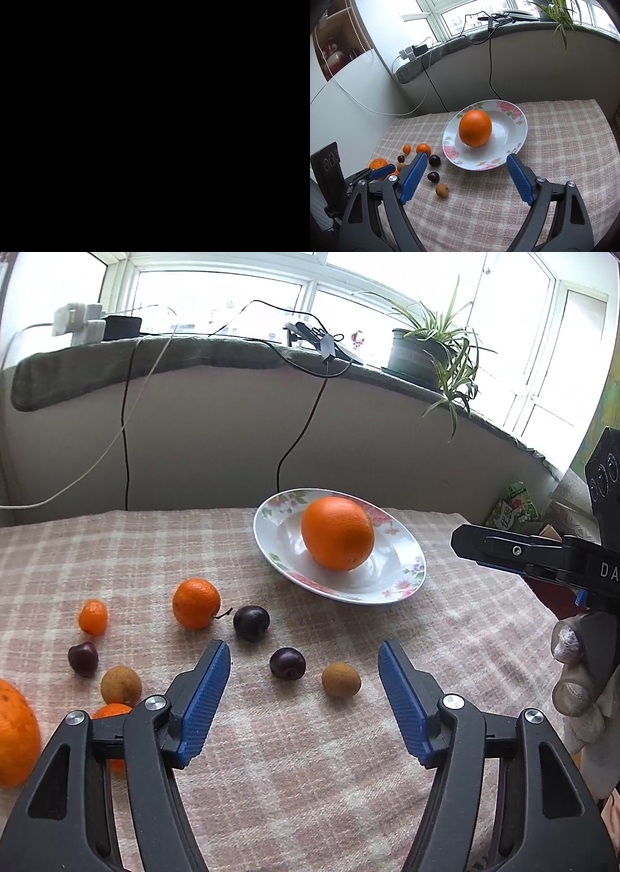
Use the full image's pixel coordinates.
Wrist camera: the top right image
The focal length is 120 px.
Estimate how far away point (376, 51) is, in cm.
40.2
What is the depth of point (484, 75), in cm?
38.9
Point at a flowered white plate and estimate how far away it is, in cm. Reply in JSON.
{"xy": [515, 135], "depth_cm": 20.9}
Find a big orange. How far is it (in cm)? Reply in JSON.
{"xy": [475, 131], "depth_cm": 20.2}
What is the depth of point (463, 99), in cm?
49.1
